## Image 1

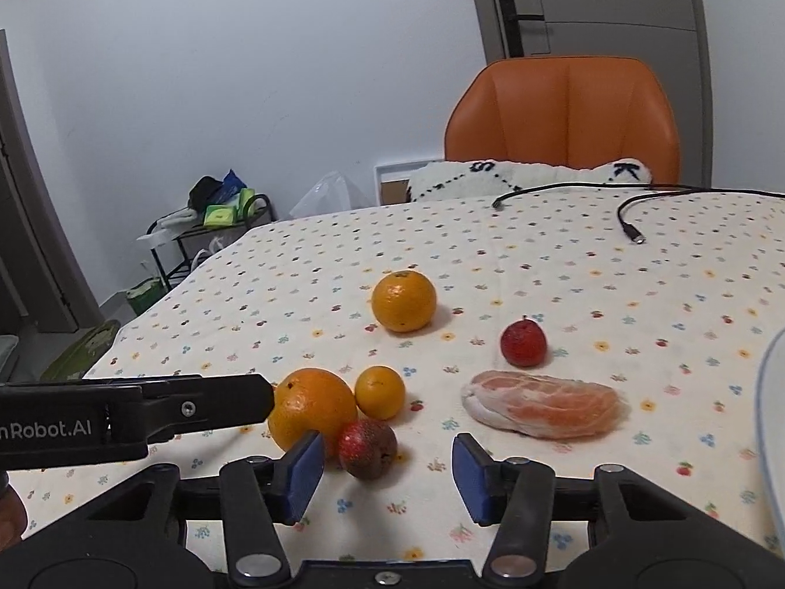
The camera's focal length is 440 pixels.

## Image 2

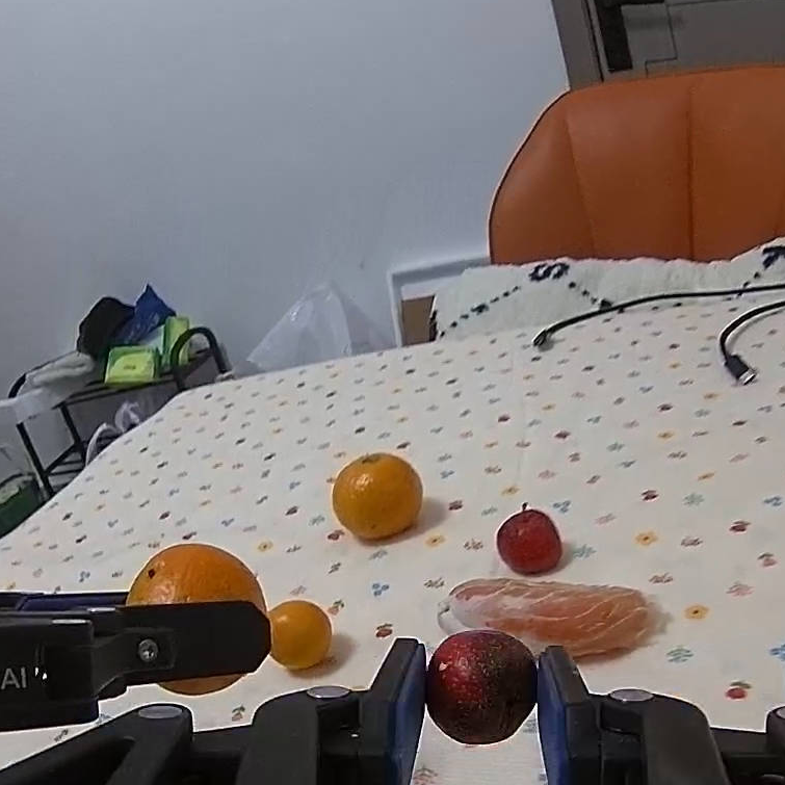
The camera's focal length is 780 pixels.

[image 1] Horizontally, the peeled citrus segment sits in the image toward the right.
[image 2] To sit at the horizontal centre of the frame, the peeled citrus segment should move left.
